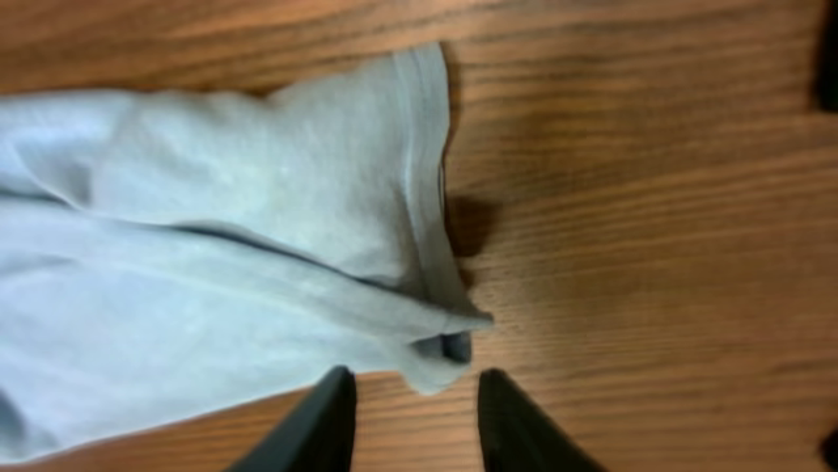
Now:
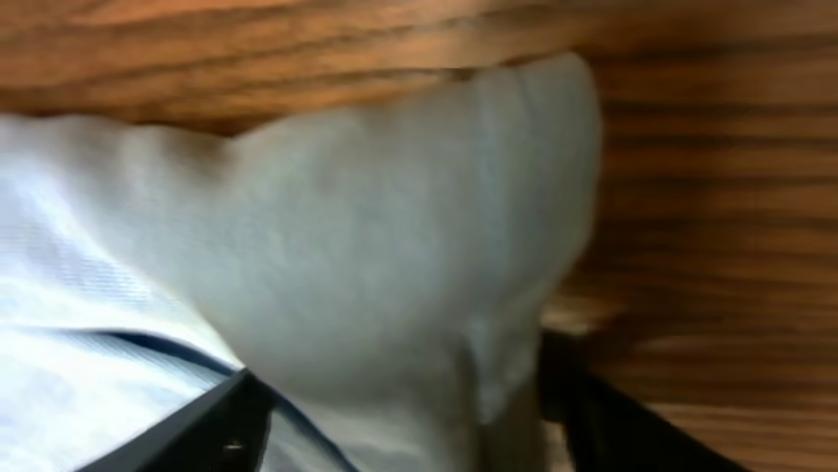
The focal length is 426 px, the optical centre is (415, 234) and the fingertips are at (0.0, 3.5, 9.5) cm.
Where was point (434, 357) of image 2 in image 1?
[385, 191]
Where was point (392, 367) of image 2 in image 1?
[366, 193]
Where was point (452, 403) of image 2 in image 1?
[396, 218]
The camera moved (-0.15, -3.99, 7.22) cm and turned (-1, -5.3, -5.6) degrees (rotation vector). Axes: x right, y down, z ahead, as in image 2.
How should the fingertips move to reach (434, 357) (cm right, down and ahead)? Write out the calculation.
In image 1: (385, 191)
Lens distortion: small
With the camera's turn undone = (385, 191) rotated by (1, 5.3, 5.6) degrees = (429, 183)
Parallax in y = 183 - 357 = -174 px
Pixels from centre = 183 - 234 = -51 px
Depth = (focal length · move down - pixels from centre · move ahead) / parallax = (426 · (-3.99) - (-51) · 7.22) / (-174) = (-1699.74 - (-368.22)) / (-174) = -1331.52 / (-174) = 7.7 cm
Right of the camera = (x - centre x) · depth / focal length = (434 - 415) · 7.7 / 426 = 0.3 cm
Down from the camera = (y - centre y) · depth / focal length = (357 - 234) · 7.7 / 426 = 2.2 cm
Offset = (right, down, depth) - fingertips = (0.3, 2.2, 7.7) - (0.0, 3.5, 9.5) = (0.3, -1.3, -1.8) cm
Between the fingers? no
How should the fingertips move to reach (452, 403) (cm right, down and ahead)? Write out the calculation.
In image 1: (396, 218)
Lens distortion: small
With the camera's turn undone = (396, 218) rotated by (1, 5.3, 5.6) degrees = (437, 211)
Parallax in y = 211 - 403 = -192 px
Pixels from centre = 211 - 234 = -23 px
Depth = (focal length · move down - pixels from centre · move ahead) / parallax = (426 · (-3.99) - (-23) · 7.22) / (-192) = (-1699.74 - (-166.06)) / (-192) = -1533.68 / (-192) = 8.0 cm
Right of the camera = (x - centre x) · depth / focal length = (452 - 415) · 8.0 / 426 = 0.7 cm
Down from the camera = (y - centre y) · depth / focal length = (403 - 234) · 8.0 / 426 = 3.2 cm
Offset = (right, down, depth) - fingertips = (0.7, 3.2, 8.0) - (0.0, 3.5, 9.5) = (0.7, -0.3, -1.5) cm
Between the fingers? yes
